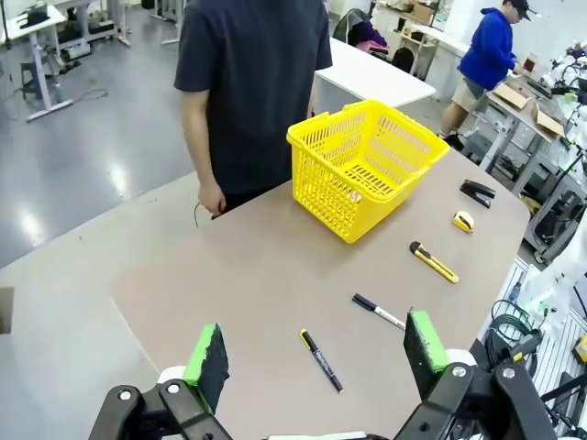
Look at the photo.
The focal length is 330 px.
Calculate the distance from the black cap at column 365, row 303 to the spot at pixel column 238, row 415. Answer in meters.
Roughly 0.325 meters
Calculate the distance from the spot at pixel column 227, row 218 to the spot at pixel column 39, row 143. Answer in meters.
Roughly 2.441 meters
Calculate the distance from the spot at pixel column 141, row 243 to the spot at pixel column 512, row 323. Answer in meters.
Roughly 1.743 meters
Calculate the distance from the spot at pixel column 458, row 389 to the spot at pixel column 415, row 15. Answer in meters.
Roughly 4.656 meters
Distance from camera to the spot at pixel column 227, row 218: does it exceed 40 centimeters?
Yes
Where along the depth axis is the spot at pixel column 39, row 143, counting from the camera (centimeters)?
Roughly 209.7 centimeters
